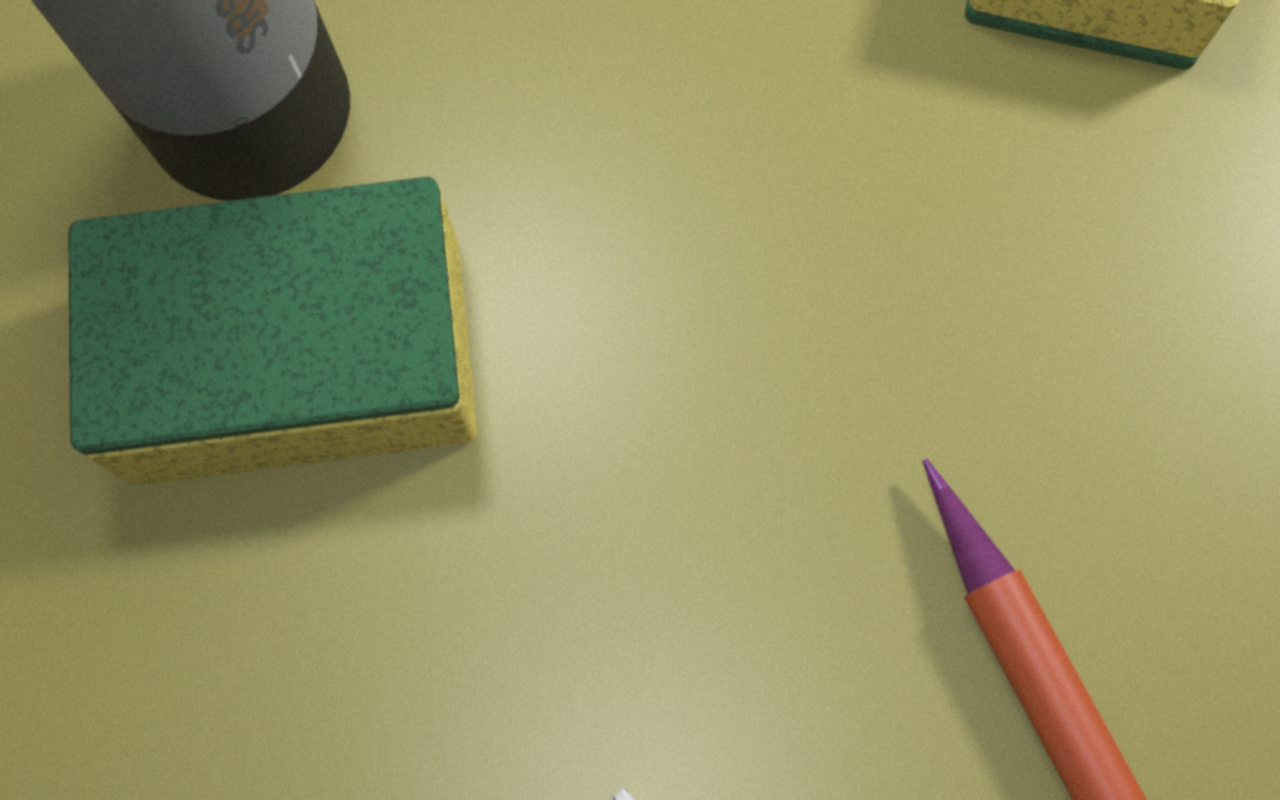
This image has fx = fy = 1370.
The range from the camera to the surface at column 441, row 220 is 34.3 cm.
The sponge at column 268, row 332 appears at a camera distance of 33.4 cm.
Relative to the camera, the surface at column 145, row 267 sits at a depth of 33.9 cm.
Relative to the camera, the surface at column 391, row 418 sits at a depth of 33.5 cm.
